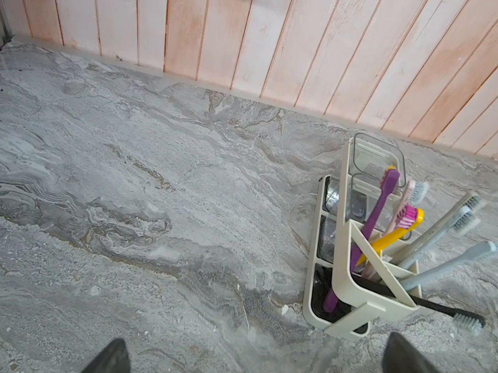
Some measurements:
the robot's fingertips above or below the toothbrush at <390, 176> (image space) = Below.
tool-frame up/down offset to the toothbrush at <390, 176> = Down 53 mm.
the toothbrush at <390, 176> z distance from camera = 305 mm.
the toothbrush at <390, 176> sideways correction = Right 133 mm.
